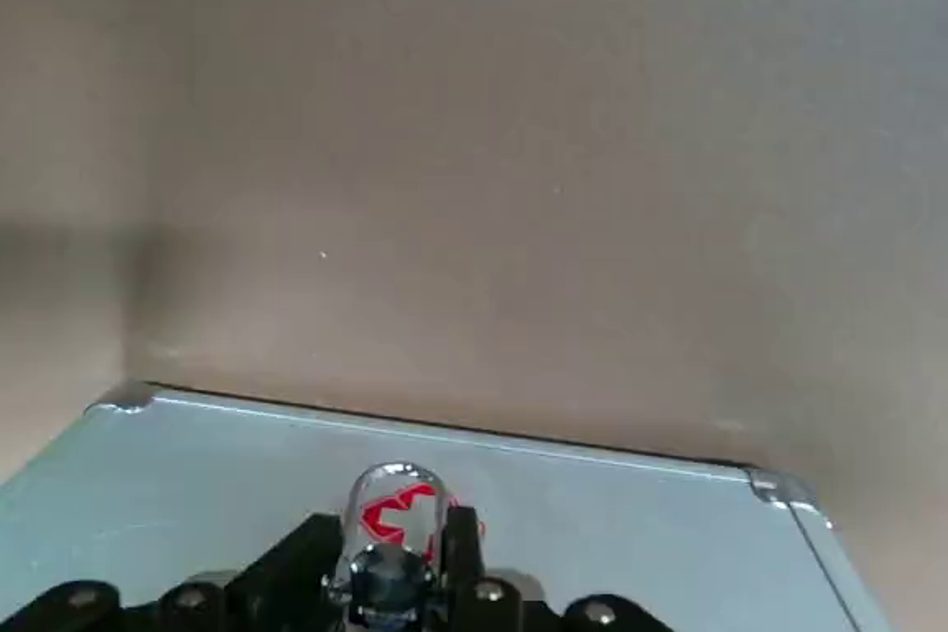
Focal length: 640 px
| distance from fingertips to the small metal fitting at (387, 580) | 24 millimeters. |
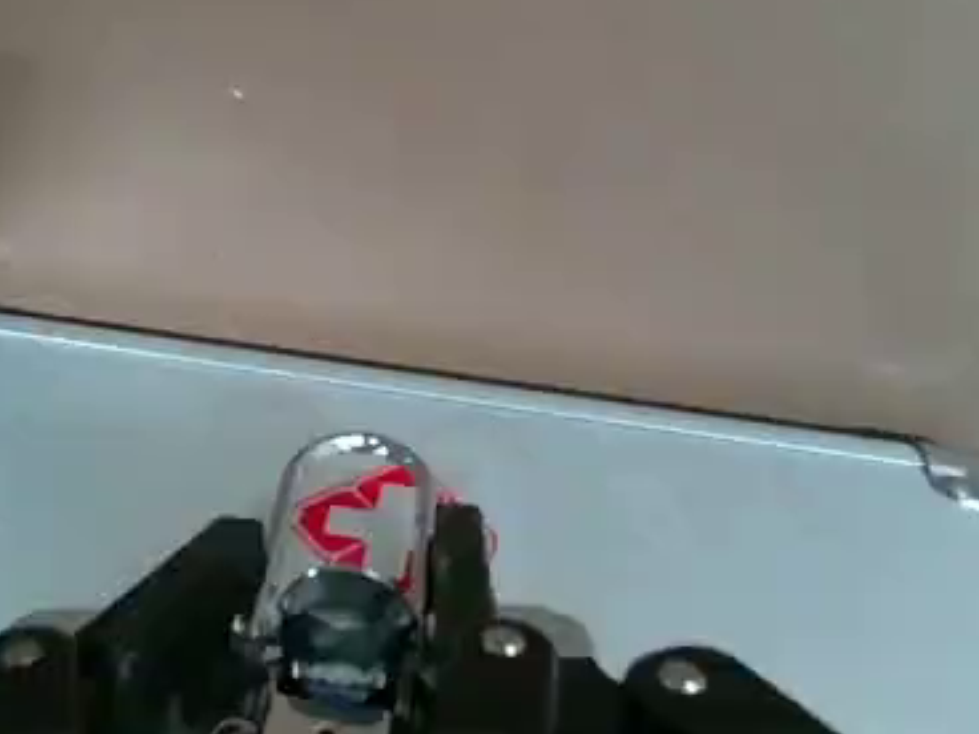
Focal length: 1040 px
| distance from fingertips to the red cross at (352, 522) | 7 millimeters. |
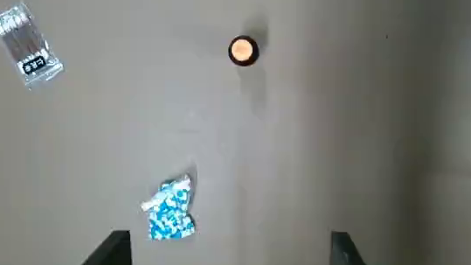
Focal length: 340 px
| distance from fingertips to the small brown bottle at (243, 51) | 344 millimeters. |
